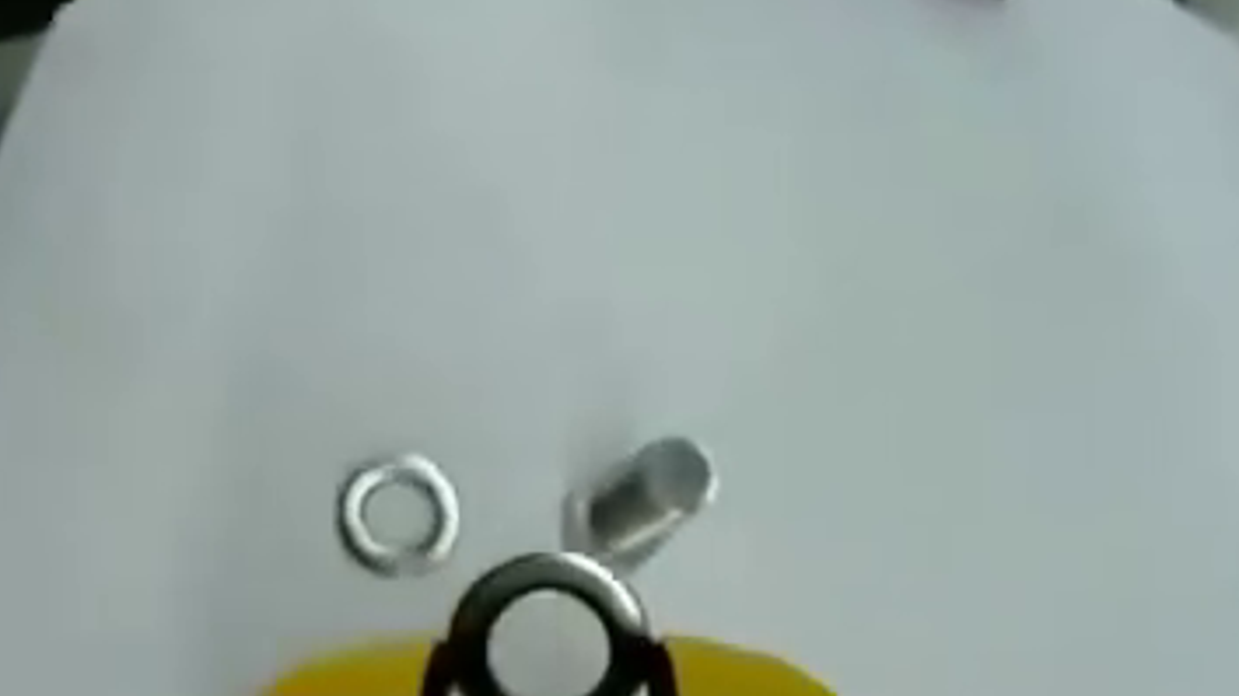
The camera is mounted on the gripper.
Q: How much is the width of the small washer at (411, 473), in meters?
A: 0.033 meters
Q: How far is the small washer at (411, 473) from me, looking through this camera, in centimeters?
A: 21.2 centimeters
